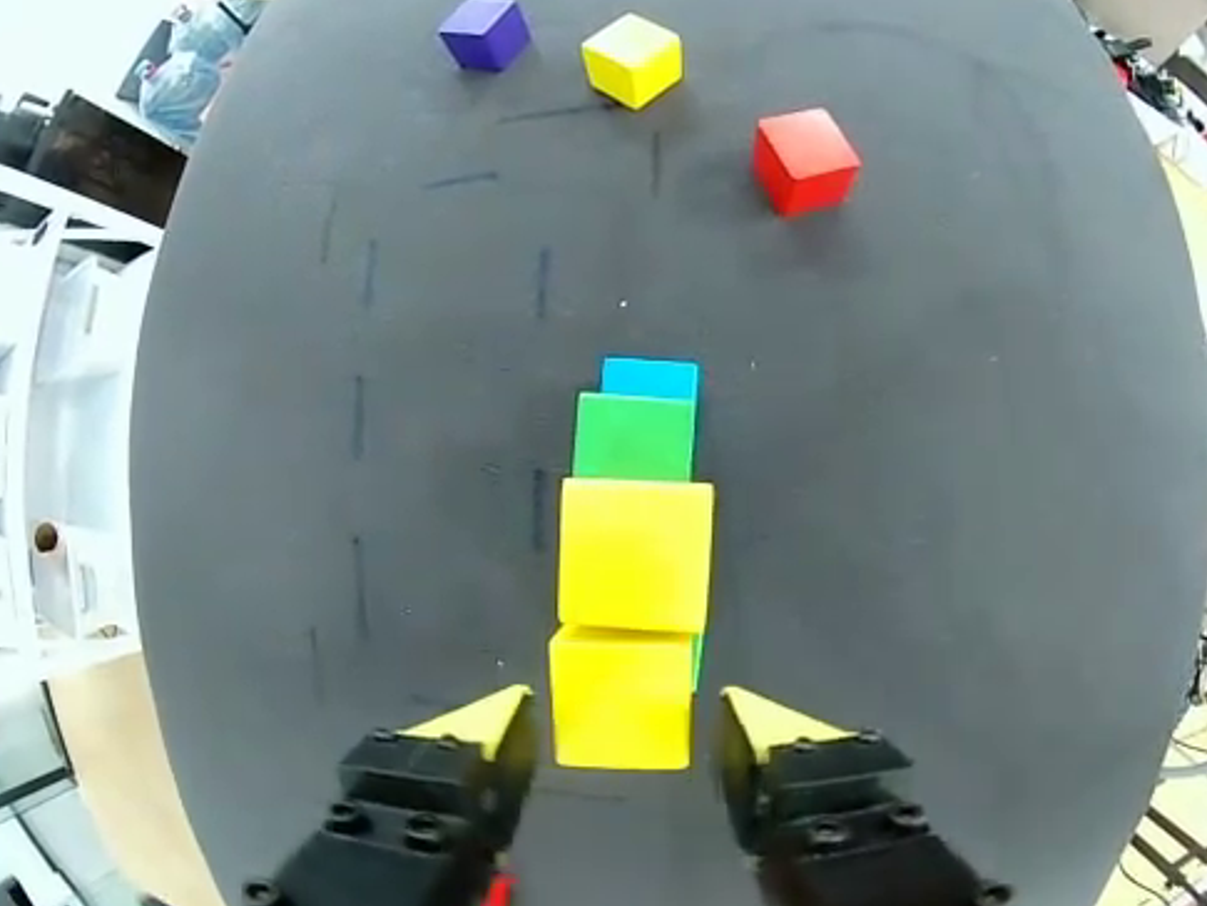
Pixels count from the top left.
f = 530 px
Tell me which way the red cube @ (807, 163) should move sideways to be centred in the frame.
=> Left
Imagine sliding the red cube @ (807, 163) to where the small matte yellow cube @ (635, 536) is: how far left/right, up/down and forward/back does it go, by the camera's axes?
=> 6.3cm left, then 12.6cm down, then 4.8cm back
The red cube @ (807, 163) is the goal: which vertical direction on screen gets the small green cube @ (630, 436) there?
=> Up
